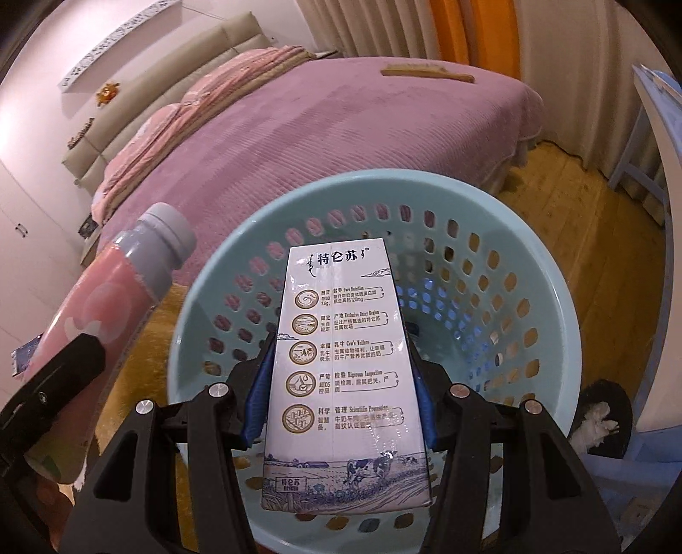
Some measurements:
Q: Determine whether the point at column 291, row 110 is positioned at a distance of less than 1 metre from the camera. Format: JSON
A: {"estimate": true}
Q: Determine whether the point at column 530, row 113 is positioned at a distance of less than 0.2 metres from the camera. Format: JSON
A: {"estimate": false}
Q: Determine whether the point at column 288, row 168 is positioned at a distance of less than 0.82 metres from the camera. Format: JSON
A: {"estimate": true}
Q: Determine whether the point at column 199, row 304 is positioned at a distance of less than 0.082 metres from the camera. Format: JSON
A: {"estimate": false}
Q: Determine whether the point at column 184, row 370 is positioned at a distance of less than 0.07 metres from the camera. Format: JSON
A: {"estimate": false}
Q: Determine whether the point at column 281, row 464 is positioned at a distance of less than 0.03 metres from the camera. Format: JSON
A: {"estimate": false}
